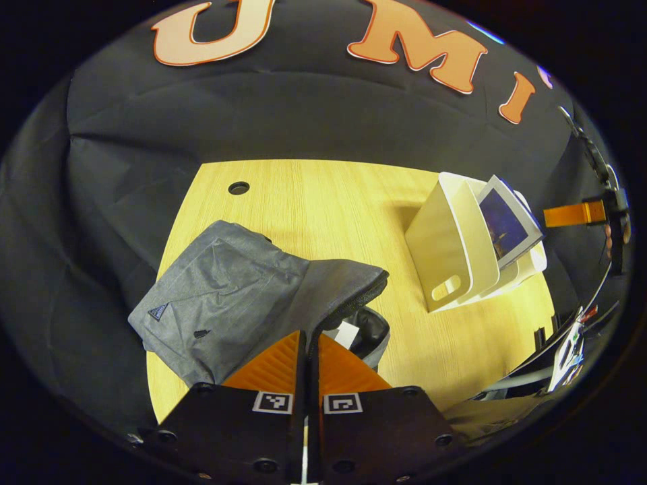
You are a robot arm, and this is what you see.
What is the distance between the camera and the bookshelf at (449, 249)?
34.2 cm.
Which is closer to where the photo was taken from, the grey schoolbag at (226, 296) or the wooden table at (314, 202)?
It looks like the grey schoolbag is nearer.
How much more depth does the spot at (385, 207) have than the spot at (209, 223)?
by 11.3 cm
